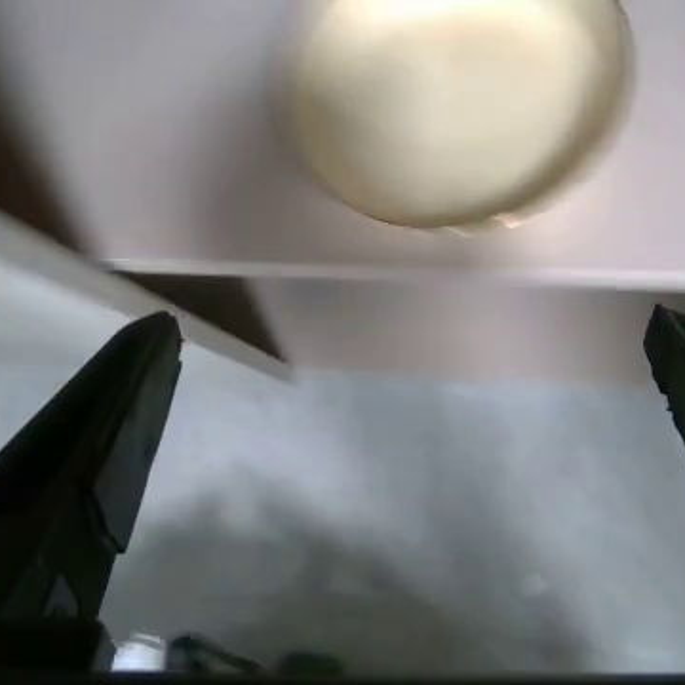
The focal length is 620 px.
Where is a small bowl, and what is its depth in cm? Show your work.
Position in the image: (459, 105)
Edges: (295, 117), (621, 117)
Span in pixels = 621 - 295 = 326 px
Physical span ≈ 14.3 cm
Distance = focal length * physical span / span in pixels = 620 * 14.3 / 326 = 27.2 cm
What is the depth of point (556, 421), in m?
0.58
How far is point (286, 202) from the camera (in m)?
0.30
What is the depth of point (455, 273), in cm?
28.2
